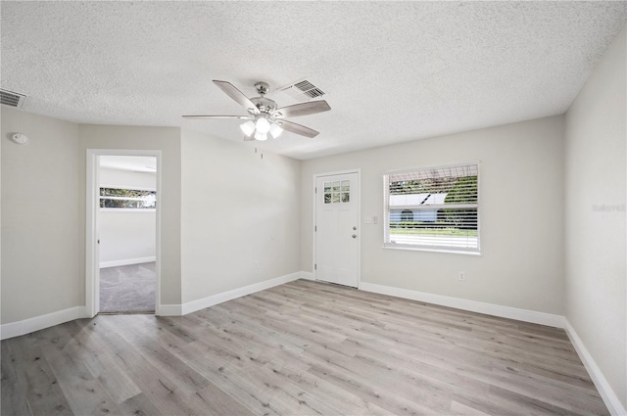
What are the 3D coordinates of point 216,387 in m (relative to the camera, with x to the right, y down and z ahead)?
(-0.75, 1.38, 1.99)

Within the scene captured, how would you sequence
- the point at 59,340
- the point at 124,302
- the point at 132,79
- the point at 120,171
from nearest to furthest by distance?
the point at 132,79 → the point at 59,340 → the point at 124,302 → the point at 120,171

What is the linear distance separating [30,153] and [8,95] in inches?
28.4

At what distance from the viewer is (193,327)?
3.03 metres

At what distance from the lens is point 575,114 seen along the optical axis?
257 centimetres

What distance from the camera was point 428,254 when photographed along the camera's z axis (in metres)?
3.86

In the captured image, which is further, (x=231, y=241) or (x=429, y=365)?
(x=231, y=241)

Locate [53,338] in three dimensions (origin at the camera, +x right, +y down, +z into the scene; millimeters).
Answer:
(-2768, 1387, 2754)

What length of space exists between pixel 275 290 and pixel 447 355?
2838 mm

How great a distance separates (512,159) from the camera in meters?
3.27

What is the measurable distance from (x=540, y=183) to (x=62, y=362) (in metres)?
5.29

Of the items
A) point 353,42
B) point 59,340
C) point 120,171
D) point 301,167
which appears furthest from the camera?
point 120,171

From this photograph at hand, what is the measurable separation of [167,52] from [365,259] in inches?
152

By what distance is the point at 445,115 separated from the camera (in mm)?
3020

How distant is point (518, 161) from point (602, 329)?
2.02 m

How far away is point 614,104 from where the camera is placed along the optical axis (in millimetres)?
1748

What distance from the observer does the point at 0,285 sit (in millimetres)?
2752

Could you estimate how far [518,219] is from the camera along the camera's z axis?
10.6 feet

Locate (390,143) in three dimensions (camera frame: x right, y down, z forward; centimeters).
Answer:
(125, -105, 419)

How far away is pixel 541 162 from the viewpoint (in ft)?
10.2

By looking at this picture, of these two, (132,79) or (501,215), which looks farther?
(501,215)

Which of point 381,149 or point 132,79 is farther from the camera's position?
point 381,149

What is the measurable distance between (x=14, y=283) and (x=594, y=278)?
560cm
